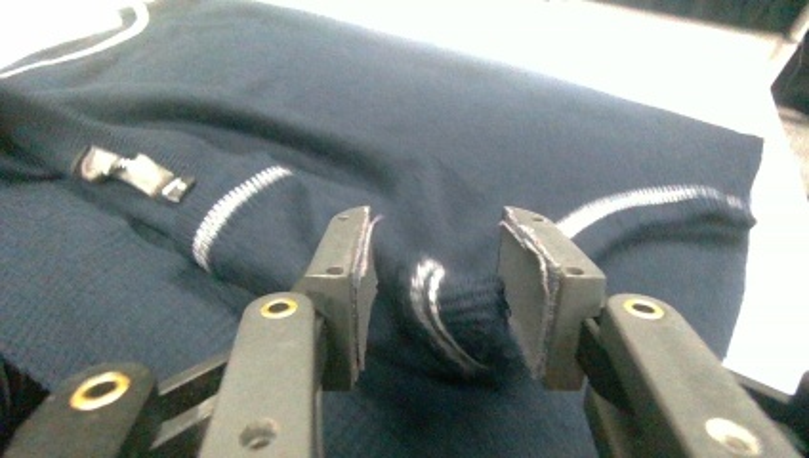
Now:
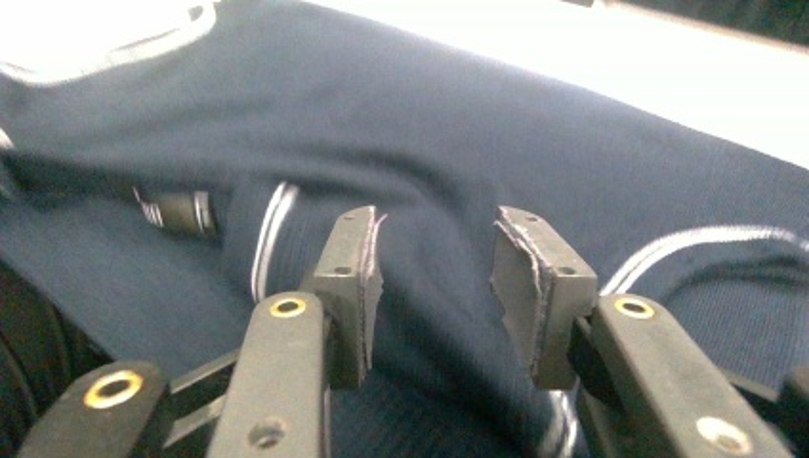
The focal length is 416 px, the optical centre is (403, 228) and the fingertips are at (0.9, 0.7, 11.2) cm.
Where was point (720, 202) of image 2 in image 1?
[649, 166]
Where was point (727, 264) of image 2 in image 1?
[656, 224]
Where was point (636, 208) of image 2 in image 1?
[565, 176]
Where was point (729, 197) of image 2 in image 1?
[659, 161]
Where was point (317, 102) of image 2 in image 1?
[251, 93]
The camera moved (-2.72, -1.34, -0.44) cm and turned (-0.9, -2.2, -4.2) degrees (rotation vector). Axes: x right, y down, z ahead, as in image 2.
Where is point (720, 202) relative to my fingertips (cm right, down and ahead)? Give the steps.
In image 1: (649, 166)
Lens distortion: small
Without the rotation = (649, 166) rotated by (0.9, 2.2, 4.2) degrees = (676, 177)
Disparity in x = 676 - 720 = -44 px
Pixels from centre = 676 - 403 = 273 px
Depth = (focal length * move right - pixels from centre * move ahead) / disparity = (416 * (-2.72) - 273 * (-0.44)) / (-44) = (-1131.52 - (-120.12)) / (-44) = -1011.4 / (-44) = 23.0 cm
Right of the camera: about 17.7 cm
Down from the camera: about -1.5 cm
From the fingertips = (right, down, depth) - fingertips = (17.7, -1.5, 23.0) - (0.9, 0.7, 11.2) = (16.8, -2.2, 11.8) cm
Would closing now pinch that exact spot? no
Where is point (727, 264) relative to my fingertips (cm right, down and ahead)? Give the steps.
In image 1: (656, 224)
Lens distortion: small
Without the rotation = (656, 224) rotated by (0.9, 2.2, 4.2) degrees = (678, 237)
Disparity in x = 678 - 727 = -49 px
Pixels from centre = 678 - 403 = 275 px
Depth = (focal length * move right - pixels from centre * move ahead) / disparity = (416 * (-2.72) - 275 * (-0.44)) / (-49) = (-1131.52 - (-121)) / (-49) = -1010.52 / (-49) = 20.6 cm
Right of the camera: about 16.2 cm
Down from the camera: about 1.8 cm
From the fingertips = (right, down, depth) - fingertips = (16.2, 1.8, 20.6) - (0.9, 0.7, 11.2) = (15.3, 1.1, 9.4) cm
Would closing now pinch that exact spot? no
